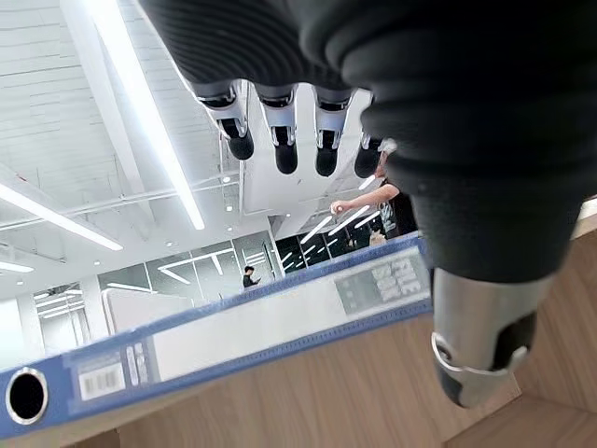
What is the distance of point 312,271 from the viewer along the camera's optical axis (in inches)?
6.17

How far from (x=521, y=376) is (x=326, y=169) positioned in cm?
66.5

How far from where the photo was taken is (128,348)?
6.34 inches

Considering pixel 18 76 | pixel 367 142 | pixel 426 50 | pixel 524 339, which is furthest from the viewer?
pixel 18 76

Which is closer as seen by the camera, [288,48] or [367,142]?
[288,48]

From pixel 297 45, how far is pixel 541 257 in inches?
2.76

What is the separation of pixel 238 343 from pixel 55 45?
241.9cm

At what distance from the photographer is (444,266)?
0.223 feet

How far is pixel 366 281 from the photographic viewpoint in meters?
0.15

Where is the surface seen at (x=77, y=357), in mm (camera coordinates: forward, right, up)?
(164, -127, -65)

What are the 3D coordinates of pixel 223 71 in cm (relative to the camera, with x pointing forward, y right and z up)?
(8.4, -2.3, 4.8)

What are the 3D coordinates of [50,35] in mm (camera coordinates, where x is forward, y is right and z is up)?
(1645, -1441, 1164)

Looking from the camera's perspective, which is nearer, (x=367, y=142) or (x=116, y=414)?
(x=367, y=142)

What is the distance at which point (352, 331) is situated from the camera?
6.00 inches

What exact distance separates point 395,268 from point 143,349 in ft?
0.47

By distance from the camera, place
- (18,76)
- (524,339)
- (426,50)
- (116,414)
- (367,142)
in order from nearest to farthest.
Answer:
1. (426,50)
2. (524,339)
3. (367,142)
4. (116,414)
5. (18,76)

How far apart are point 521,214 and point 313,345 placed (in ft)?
0.40

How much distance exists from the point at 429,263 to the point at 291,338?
0.332 ft

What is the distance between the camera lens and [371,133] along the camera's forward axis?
65 millimetres

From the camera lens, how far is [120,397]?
16.1 cm

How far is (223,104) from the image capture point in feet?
0.46

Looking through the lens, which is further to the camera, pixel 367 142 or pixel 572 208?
pixel 367 142

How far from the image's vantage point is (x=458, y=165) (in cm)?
5.3
